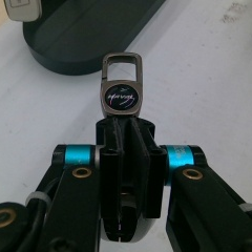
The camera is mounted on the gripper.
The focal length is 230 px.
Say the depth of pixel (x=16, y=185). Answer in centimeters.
24.6 cm

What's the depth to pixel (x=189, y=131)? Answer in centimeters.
28.5 cm

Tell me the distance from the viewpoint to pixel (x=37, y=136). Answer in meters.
0.270 m

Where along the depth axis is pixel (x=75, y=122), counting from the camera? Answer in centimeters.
28.0 cm

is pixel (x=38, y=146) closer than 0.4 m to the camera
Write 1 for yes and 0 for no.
1

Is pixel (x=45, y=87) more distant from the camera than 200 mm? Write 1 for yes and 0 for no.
1

